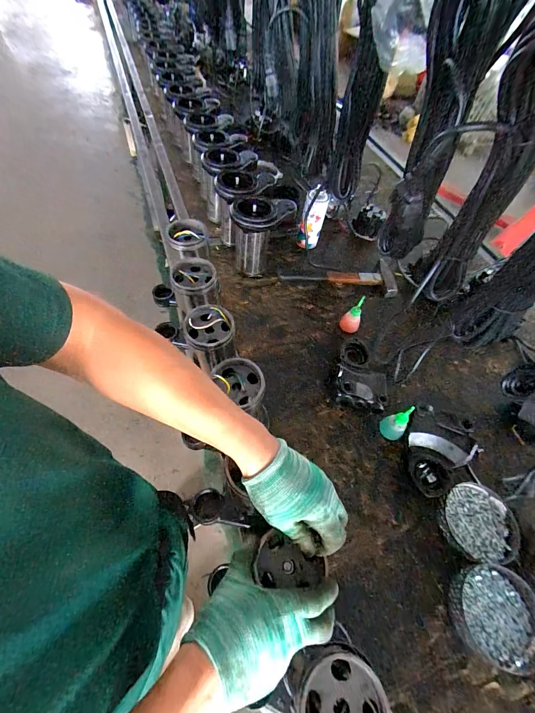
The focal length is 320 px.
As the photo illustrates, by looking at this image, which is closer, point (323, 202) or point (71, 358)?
point (71, 358)

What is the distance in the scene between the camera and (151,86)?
1.406 m

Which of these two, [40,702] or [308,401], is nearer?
[40,702]

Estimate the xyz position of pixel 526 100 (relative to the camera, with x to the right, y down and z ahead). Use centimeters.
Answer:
(24.4, -24.1, 30.1)

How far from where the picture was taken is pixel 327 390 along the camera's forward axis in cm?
72.8

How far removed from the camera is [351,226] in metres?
1.097

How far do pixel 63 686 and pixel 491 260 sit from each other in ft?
2.052

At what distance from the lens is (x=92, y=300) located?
0.336m

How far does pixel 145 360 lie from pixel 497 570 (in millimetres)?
665

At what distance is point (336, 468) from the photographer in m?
0.643

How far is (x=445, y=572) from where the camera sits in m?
0.538

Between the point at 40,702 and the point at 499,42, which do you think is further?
the point at 499,42

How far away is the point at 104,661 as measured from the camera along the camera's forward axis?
25.1 centimetres

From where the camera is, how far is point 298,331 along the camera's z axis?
824 millimetres

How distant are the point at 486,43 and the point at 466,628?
0.763 meters

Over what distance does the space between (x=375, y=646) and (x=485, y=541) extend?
266mm

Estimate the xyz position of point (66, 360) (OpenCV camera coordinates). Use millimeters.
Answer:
(-206, 4, 327)

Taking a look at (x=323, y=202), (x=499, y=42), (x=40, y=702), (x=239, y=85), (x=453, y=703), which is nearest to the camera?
(x=40, y=702)

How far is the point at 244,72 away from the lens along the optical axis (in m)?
1.699

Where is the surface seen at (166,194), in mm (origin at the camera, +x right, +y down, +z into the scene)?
(-370, -594, 1172)

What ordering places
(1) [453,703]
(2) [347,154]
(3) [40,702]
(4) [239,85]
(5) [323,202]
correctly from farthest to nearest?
(4) [239,85], (5) [323,202], (2) [347,154], (1) [453,703], (3) [40,702]

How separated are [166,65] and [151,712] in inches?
71.03

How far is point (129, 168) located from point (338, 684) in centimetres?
279.1
